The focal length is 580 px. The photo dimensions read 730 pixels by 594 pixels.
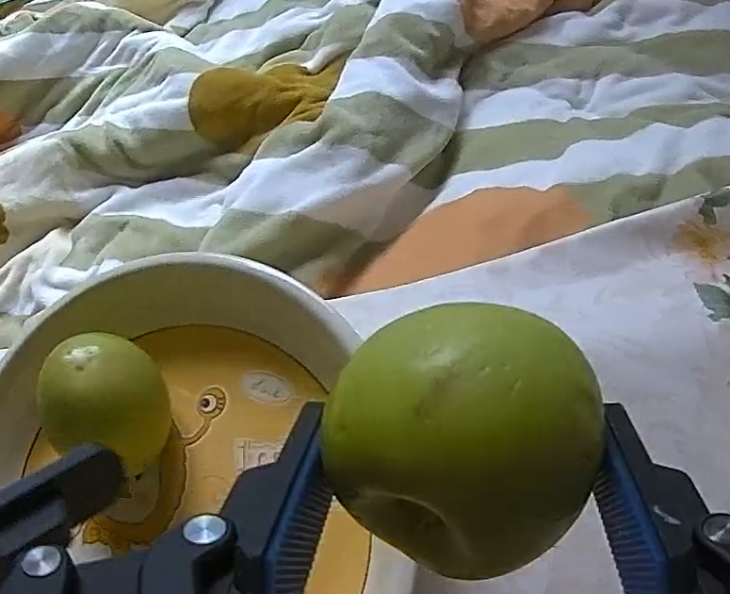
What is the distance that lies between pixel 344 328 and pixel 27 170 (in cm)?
59.0

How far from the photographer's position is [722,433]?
17.6 cm

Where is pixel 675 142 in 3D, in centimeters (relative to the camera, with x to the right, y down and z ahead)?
(25.4, -12.8, 41.7)

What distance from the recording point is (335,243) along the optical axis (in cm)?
44.8

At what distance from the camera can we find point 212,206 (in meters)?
0.557

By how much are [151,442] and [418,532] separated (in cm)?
13.0

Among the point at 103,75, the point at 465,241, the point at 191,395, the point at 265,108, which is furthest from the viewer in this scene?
the point at 103,75

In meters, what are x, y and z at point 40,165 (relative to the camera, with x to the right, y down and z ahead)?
(-0.389, -0.146, 0.594)

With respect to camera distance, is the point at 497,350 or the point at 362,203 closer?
the point at 497,350

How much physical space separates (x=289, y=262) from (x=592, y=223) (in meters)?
0.227

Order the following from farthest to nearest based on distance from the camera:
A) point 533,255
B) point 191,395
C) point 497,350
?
point 533,255 → point 191,395 → point 497,350

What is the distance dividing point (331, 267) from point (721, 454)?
0.321 m

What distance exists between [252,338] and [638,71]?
52.4 centimetres

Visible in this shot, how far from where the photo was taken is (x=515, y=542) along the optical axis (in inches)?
3.48

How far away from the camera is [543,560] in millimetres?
172

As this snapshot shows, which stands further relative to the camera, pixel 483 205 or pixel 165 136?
pixel 165 136

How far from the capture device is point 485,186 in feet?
1.559

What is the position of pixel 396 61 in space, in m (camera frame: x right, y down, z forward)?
(0.025, -0.228, 0.531)

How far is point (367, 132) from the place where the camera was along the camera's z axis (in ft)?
1.525

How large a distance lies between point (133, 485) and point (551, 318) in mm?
181

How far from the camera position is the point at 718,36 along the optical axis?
52.1 centimetres

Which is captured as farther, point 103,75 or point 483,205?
point 103,75

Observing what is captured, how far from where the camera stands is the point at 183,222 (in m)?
0.556
